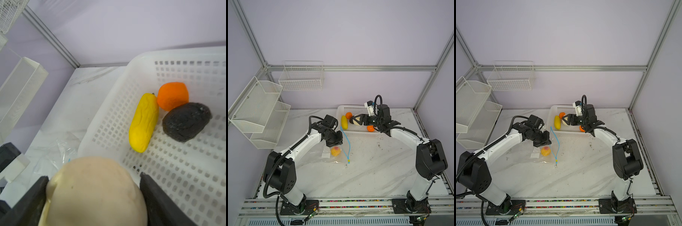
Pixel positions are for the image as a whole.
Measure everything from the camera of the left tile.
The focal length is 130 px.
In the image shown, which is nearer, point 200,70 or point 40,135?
point 200,70

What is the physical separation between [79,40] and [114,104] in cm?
38.8

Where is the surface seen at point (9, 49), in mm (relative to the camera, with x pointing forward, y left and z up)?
(467, 437, 251)

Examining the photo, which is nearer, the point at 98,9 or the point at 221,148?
the point at 221,148

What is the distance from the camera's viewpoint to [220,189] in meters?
0.219

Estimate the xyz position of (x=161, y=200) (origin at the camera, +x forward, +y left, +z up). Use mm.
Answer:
(75, -25, -44)

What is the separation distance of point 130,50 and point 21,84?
1.567 ft

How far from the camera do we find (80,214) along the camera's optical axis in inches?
2.53

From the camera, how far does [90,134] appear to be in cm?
26.7

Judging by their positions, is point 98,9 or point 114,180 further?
point 98,9

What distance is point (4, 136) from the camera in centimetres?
42.6

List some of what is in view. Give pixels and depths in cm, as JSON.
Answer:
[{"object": "cream lumpy toy ball", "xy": [95, 195], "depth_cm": 6.9}, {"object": "white perforated plastic basket", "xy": [208, 176], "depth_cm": 23.2}, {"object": "orange ball", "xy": [172, 95], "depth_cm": 26.5}]

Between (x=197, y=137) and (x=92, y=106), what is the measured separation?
1.038 ft

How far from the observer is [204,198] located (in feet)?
0.733

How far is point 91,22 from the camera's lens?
15.79 inches

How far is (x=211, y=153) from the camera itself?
244mm

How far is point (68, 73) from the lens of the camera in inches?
27.34

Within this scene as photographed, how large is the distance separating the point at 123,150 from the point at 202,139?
0.504 feet
